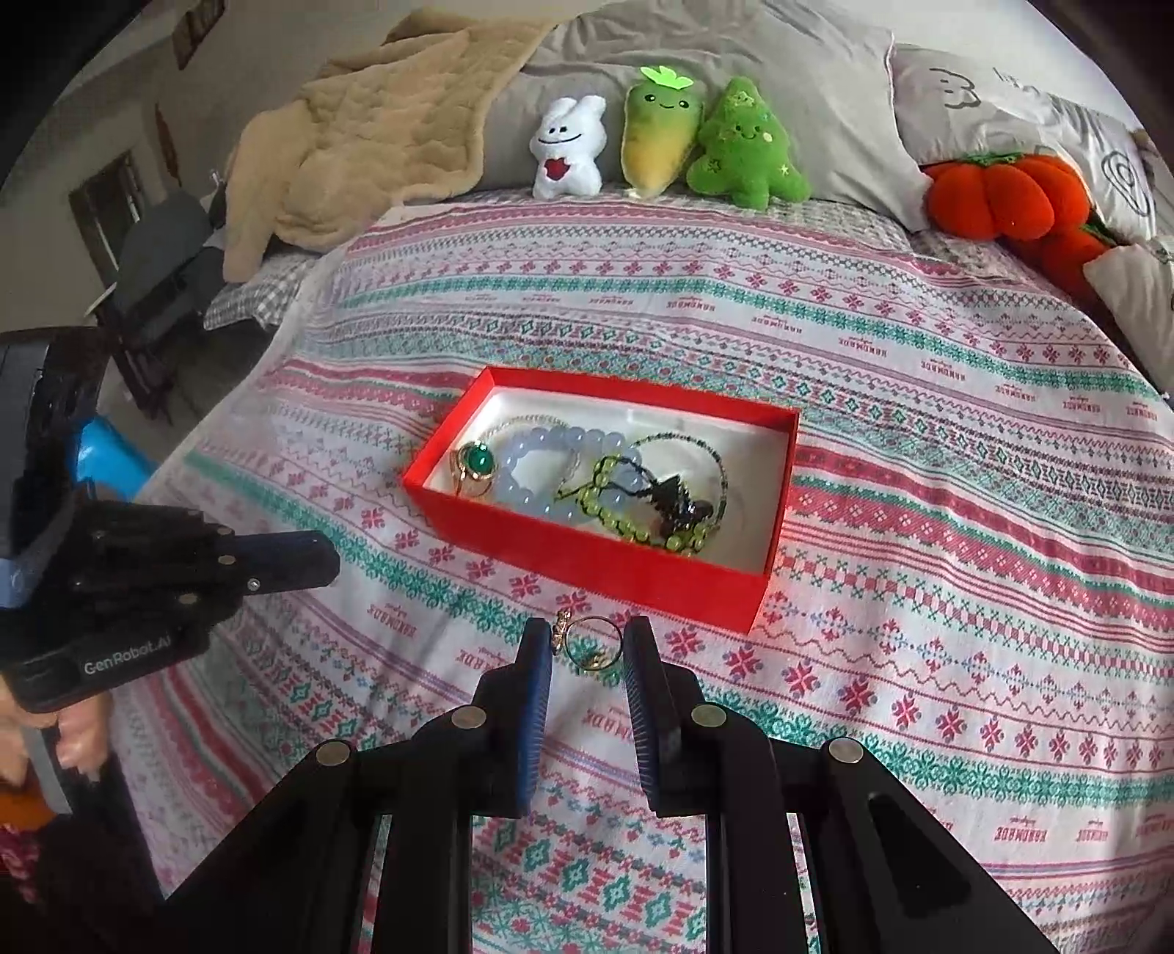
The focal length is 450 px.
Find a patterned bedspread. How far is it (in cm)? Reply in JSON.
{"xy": [968, 607], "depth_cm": 16.9}
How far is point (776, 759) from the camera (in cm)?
6.8
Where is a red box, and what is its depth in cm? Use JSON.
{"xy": [690, 588], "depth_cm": 17.9}
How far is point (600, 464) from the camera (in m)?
0.196
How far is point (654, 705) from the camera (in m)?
0.082
